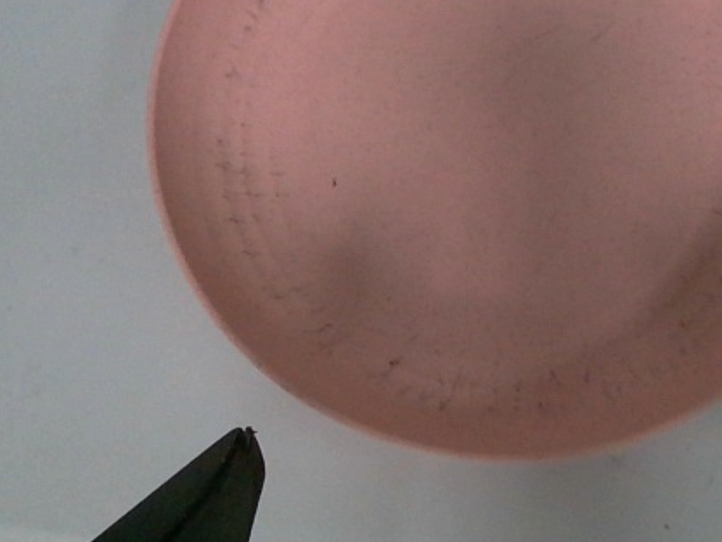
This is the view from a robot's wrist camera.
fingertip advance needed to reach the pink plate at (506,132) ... 16 cm
